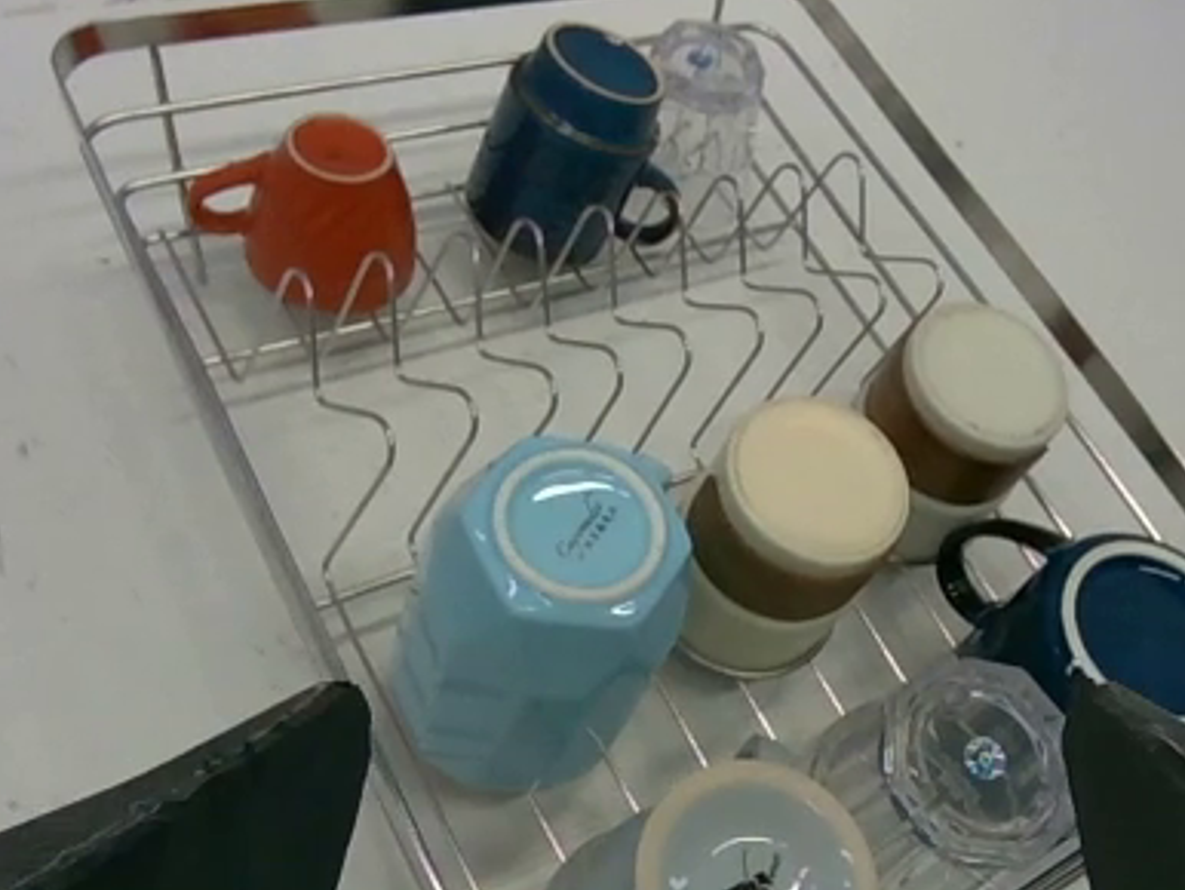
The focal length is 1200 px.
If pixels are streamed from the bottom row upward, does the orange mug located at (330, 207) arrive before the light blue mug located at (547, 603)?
No.
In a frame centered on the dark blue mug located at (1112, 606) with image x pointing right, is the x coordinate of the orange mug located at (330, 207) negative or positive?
Negative.
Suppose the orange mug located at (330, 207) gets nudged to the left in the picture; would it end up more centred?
No.
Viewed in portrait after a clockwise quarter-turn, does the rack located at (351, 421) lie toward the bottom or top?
Top.
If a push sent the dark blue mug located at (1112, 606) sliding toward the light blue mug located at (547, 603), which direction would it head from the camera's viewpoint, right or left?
Left.
